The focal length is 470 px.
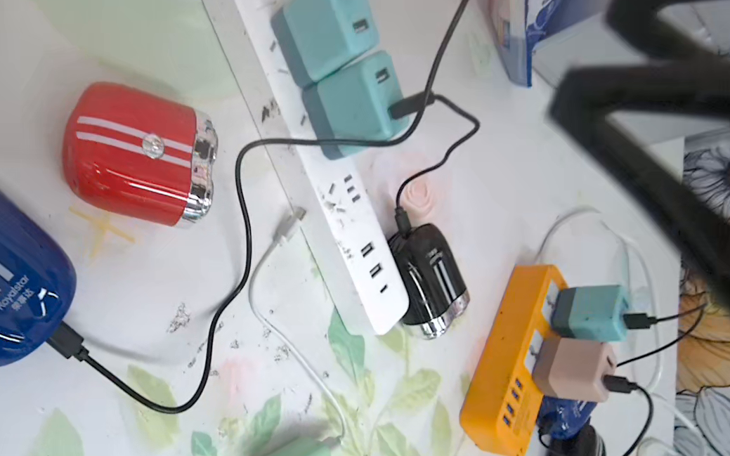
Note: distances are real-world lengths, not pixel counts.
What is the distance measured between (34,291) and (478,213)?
1.188 ft

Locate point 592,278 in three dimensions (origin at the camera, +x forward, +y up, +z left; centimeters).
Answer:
(59.3, -5.6, -24.0)

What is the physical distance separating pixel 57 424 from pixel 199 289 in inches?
3.69

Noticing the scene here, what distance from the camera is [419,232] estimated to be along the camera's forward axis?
0.346 m

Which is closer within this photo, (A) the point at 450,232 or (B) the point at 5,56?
(B) the point at 5,56

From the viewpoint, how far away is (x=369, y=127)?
0.263m

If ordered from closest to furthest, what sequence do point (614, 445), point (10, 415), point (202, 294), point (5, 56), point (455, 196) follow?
point (10, 415), point (5, 56), point (202, 294), point (455, 196), point (614, 445)

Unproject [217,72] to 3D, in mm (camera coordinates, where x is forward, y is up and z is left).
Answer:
(272, 84, 87)

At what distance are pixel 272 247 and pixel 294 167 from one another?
4.6 cm

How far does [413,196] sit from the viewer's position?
15.21 inches

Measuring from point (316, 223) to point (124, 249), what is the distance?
117 millimetres

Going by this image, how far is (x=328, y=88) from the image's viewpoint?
268 mm

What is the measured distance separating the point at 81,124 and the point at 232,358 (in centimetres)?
13.7

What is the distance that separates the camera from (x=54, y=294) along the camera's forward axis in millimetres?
163

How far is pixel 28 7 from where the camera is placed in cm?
20.0

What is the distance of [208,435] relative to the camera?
0.234m

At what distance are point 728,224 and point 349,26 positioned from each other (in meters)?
0.168

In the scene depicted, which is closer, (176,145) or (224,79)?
(176,145)

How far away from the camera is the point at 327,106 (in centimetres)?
27.2

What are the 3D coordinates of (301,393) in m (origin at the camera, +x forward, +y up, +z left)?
(0.283, -0.096, 0.040)

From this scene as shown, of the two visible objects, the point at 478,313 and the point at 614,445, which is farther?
the point at 614,445

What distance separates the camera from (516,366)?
0.408 m

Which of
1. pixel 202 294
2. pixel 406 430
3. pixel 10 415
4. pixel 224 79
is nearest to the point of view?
pixel 10 415
